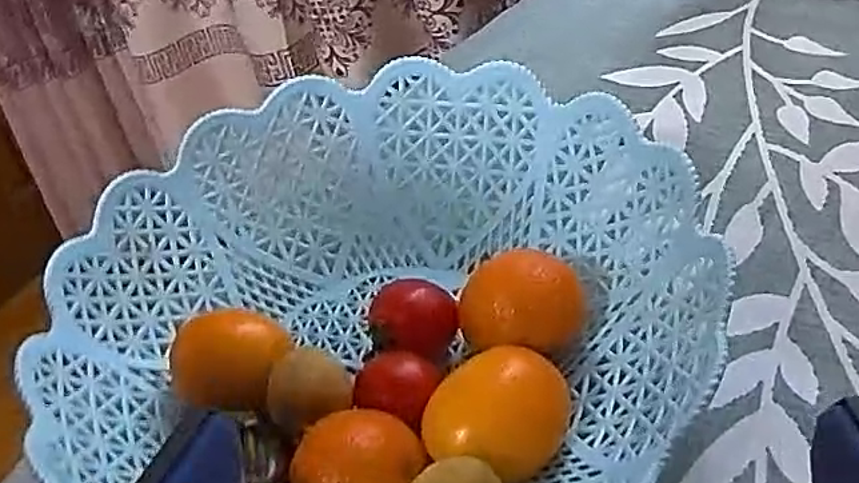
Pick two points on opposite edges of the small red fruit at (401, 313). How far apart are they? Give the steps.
Physical size ≈ 2.8 cm
Edges: (370, 307), (458, 324)
Apparent size = √((458 - 370)² + (324 - 307)²) = 90 px
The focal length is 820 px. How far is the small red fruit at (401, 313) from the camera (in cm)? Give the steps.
Depth = focal length · physical size / apparent size = 820 · 2.8 / 90 = 25.5 cm
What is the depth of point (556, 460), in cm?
22.9
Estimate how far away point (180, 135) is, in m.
1.257
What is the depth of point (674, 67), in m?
0.386
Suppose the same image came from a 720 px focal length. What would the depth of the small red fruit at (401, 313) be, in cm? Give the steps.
Depth = focal length · physical size / apparent size = 720 · 2.8 / 90 = 22.4 cm
